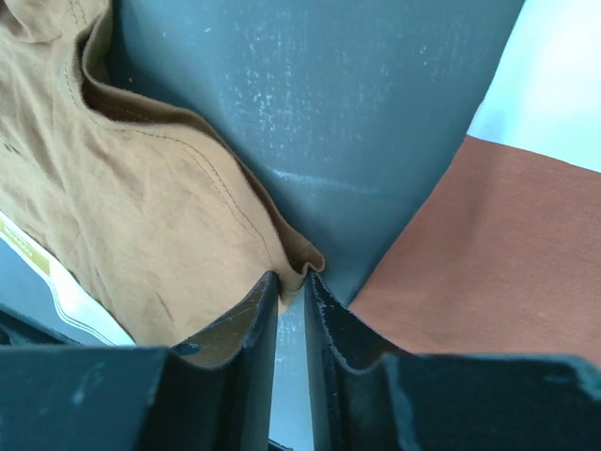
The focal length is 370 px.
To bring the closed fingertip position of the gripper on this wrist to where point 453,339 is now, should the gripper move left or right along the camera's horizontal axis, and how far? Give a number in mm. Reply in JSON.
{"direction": "right", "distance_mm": 58}

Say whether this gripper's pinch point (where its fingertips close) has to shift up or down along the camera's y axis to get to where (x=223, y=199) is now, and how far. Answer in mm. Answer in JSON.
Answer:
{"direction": "up", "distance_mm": 31}

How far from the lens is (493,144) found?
97 millimetres

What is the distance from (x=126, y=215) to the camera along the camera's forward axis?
173mm

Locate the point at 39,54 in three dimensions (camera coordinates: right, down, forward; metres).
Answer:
(-0.107, -0.072, 0.150)

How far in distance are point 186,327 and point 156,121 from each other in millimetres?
117

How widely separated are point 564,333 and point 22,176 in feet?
0.855

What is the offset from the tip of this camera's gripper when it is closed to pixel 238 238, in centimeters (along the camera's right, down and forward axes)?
(-2.2, -1.6, 0.2)

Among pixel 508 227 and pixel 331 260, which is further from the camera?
pixel 331 260

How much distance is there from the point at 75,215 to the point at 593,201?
0.216 meters

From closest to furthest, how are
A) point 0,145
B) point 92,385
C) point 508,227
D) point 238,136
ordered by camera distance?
point 92,385, point 508,227, point 238,136, point 0,145

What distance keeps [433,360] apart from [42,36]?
0.181m

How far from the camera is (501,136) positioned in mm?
95

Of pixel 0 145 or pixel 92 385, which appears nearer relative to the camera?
pixel 92 385

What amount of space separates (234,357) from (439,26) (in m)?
0.091

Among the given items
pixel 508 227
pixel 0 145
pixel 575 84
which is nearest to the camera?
pixel 575 84

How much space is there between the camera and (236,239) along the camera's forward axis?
152mm

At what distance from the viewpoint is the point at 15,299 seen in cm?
32.1

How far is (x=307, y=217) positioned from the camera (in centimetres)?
13.7

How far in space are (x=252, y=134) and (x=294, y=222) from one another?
0.036m

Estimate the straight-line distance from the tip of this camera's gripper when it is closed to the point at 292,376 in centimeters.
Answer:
6.8

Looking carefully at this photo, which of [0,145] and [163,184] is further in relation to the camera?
[0,145]

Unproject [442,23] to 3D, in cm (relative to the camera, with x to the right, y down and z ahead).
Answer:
(3.5, -5.1, 9.1)

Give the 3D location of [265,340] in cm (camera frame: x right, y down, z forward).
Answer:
(-0.9, 2.7, 8.9)

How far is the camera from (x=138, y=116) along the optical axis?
5.43 inches

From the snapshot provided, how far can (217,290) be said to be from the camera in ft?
0.579

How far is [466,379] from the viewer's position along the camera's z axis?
1.27 inches
